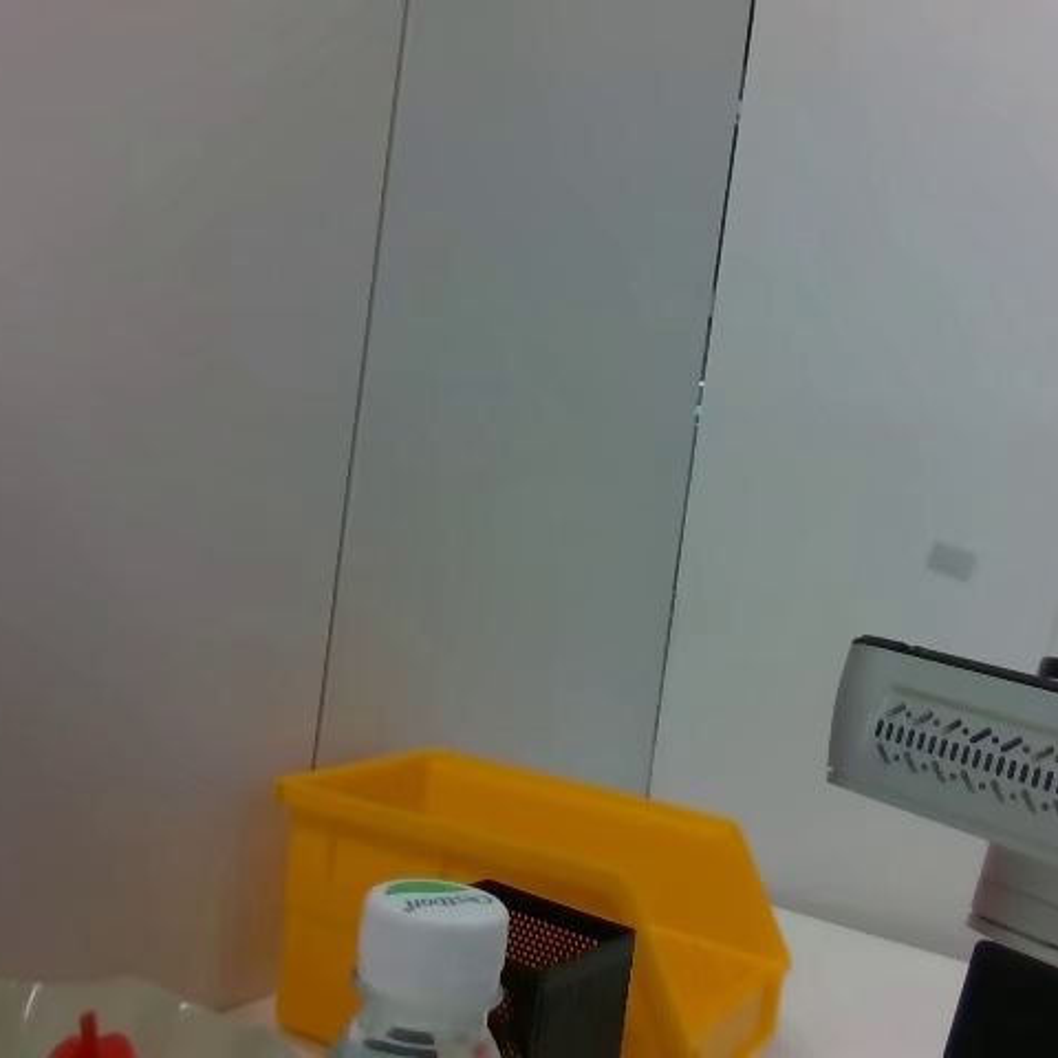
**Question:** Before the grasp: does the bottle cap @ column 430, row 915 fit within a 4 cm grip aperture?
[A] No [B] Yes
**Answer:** B

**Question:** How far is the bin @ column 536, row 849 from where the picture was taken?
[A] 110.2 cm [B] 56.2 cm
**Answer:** B

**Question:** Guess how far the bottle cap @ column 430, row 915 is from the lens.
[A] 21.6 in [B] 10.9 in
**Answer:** B

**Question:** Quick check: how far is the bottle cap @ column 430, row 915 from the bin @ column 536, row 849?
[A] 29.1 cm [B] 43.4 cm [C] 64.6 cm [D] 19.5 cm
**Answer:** A

